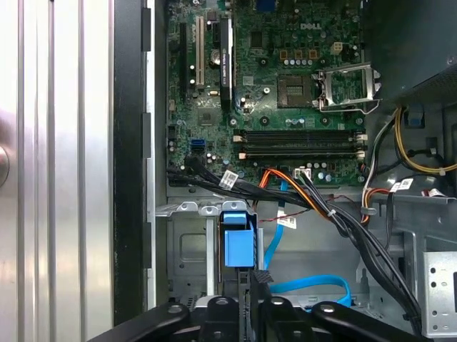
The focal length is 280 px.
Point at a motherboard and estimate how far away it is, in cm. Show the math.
Pixel: (254, 106)
Endpoints: (168, 93), (366, 93)
Size in pixels = 366 − 168 = 198 px
Physical size ≈ 24.1 cm
Distance = focal length × physical size ÷ size in pixels = 280 × 24.1 ÷ 198 = 34.1 cm
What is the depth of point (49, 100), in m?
0.37
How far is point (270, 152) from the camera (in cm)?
33.4
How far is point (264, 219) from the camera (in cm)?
31.1
